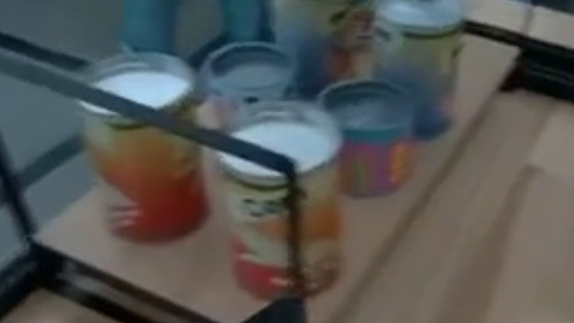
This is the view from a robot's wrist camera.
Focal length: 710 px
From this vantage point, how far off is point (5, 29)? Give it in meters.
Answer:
2.696
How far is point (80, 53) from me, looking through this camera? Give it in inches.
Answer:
100.4
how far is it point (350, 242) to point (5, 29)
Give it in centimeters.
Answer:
248.7
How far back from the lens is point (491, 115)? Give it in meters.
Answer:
0.657
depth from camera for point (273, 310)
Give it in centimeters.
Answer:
10.1
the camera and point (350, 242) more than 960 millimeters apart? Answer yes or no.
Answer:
no
